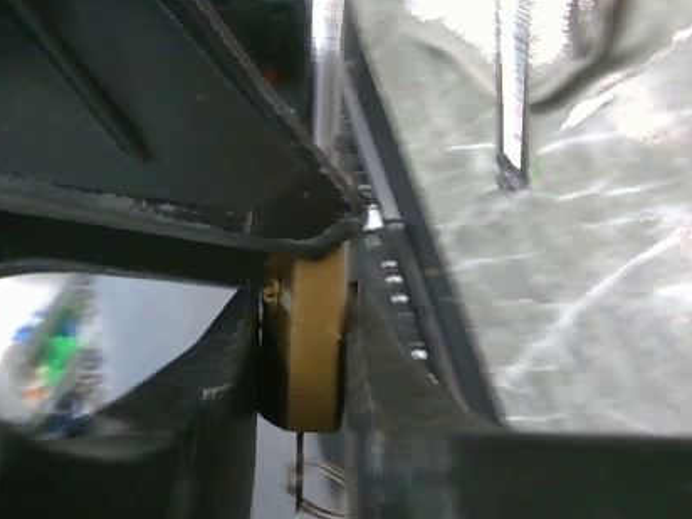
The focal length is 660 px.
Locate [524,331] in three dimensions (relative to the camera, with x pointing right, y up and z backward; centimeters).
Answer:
(9.4, -3.7, -35.1)

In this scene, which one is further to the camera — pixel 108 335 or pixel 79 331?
pixel 79 331

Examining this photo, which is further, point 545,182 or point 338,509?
point 338,509

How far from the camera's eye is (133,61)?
0.11 m

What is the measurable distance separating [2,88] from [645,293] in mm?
280

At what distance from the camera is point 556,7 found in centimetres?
33.2

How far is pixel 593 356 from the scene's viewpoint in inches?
12.60

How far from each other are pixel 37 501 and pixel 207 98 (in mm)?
81

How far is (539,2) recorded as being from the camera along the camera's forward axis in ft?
1.11

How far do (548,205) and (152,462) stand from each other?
324mm

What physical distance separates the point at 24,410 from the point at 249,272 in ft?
3.03

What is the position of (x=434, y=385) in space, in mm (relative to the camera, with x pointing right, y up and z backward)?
(12, -17, -92)

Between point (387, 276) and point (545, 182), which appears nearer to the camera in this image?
point (545, 182)

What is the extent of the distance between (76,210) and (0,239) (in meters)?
0.07

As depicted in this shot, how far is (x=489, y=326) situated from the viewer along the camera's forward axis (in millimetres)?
369

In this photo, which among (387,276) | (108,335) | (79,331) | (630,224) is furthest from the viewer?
(79,331)

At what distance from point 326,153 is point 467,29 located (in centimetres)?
30.1

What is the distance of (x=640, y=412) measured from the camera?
0.30 metres

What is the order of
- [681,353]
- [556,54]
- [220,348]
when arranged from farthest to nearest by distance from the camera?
[556,54], [681,353], [220,348]

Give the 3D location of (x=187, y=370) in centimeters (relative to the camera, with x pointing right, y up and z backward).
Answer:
(-2.3, -1.6, -9.6)

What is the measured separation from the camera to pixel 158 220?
10.2cm

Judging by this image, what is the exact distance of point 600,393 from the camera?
31.7 centimetres

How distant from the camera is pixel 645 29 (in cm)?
31.2
